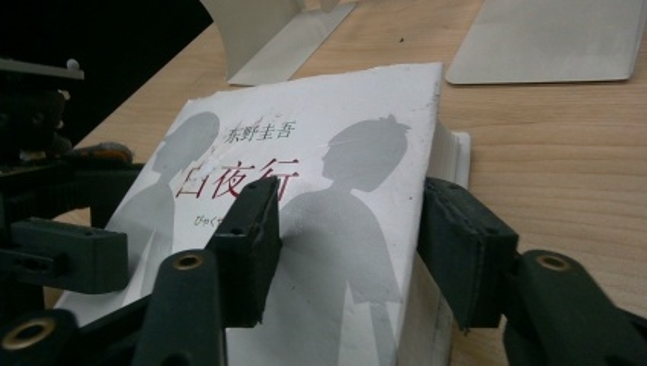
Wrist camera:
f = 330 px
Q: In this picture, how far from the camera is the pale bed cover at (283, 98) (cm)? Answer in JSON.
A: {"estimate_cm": null}
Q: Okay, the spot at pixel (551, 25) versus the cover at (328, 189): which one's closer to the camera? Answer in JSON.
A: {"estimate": "cover at (328, 189)"}
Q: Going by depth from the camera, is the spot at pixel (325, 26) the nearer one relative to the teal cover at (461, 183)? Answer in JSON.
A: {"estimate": null}
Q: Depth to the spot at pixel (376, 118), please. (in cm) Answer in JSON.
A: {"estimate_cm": 11.4}
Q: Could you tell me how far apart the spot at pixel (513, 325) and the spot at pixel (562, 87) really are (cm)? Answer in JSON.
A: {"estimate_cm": 14.2}
